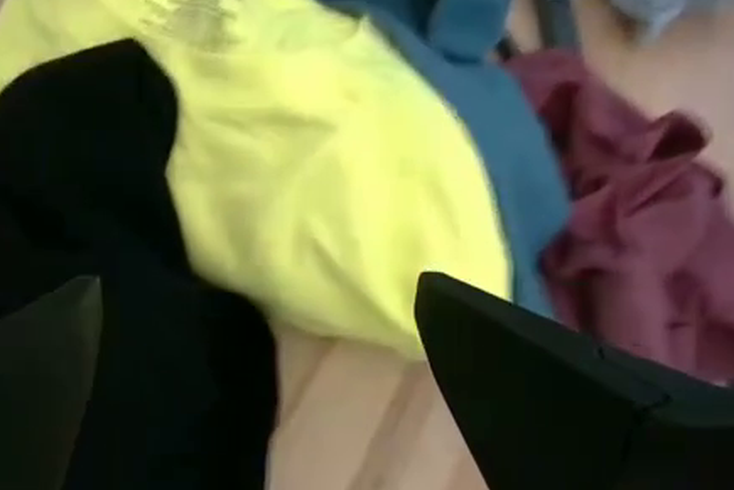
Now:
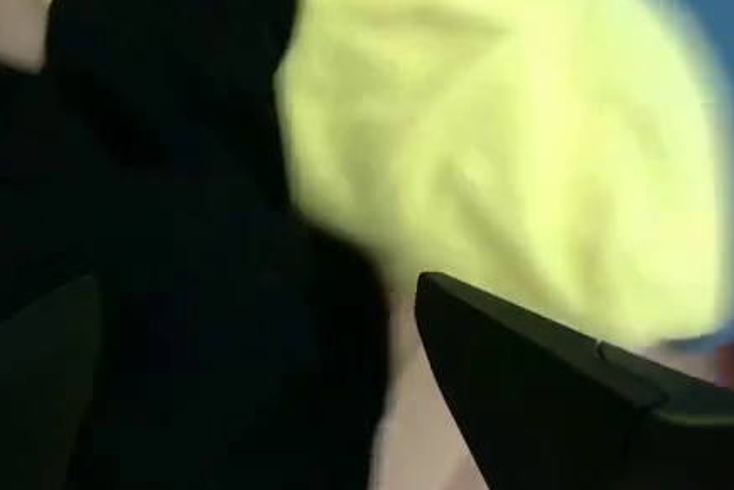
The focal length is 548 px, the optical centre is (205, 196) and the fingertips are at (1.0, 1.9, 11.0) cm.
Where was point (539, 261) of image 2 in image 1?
[378, 295]
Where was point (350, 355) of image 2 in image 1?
[247, 388]
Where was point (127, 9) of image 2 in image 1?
[44, 126]
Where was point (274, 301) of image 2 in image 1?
[178, 349]
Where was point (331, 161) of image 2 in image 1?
[215, 230]
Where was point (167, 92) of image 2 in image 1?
[79, 188]
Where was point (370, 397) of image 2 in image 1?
[263, 426]
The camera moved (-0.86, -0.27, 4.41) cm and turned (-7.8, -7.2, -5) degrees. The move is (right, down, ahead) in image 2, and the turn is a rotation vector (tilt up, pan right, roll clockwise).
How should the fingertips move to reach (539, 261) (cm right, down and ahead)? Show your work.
Match in image 1: (378, 295)
Lens distortion: small
Without the rotation = (378, 295) rotated by (7.8, 7.2, 5) degrees = (447, 240)
Disparity in x = 447 − 539 = -92 px
Pixels from centre = 447 − 205 = 242 px
Depth = (focal length × move right − pixels from centre × move ahead) / disparity = (548 × (-0.86) − 242 × 4.41) / (-92) = (-471.28 − 1067.22) / (-92) = -1538.5 / (-92) = 16.7 cm
Right of the camera = (x − centre x) × depth / focal length = (539 − 205) × 16.7 / 548 = 10.2 cm
Down from the camera = (y − centre y) × depth / focal length = (261 − 196) × 16.7 / 548 = 2.0 cm
From the fingertips = (right, down, depth) − fingertips = (10.2, 2.0, 16.7) − (1.0, 1.9, 11.0) = (9.2, 0.1, 5.7) cm
Between the fingers? no
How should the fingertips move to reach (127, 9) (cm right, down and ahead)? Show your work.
Match in image 1: (44, 126)
Lens distortion: small
Without the rotation = (44, 126) rotated by (7.8, 7.2, 5) degrees = (123, 40)
Disparity in y = 40 − 9 = 31 px
Pixels from centre = 40 − 196 = -156 px
Depth = (focal length × move down − pixels from centre × move ahead) / disparity = (548 × (-0.27) − (-156) × 4.41) / 31 = (-147.96 − (-687.96)) / 31 = 540 / 31 = 17.4 cm
Right of the camera = (x − centre x) × depth / focal length = (127 − 205) × 17.4 / 548 = -2.5 cm
Down from the camera = (y − centre y) × depth / focal length = (9 − 196) × 17.4 / 548 = -5.9 cm
From the fingertips = (right, down, depth) − fingertips = (-2.5, -5.9, 17.4) − (1.0, 1.9, 11.0) = (-3.5, -7.8, 6.4) cm
Between the fingers? no
